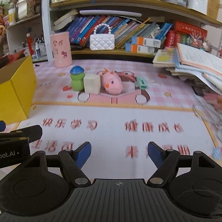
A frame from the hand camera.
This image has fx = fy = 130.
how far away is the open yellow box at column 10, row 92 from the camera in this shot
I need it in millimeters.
Approx. 211 mm
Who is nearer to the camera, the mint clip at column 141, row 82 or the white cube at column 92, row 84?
The white cube
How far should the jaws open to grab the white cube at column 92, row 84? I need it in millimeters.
Approx. 47 mm
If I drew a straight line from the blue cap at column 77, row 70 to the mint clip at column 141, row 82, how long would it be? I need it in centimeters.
Approx. 20.2 cm
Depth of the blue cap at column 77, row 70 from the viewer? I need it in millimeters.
Approx. 330 mm
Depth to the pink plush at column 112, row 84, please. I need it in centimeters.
Approx. 34.1 cm
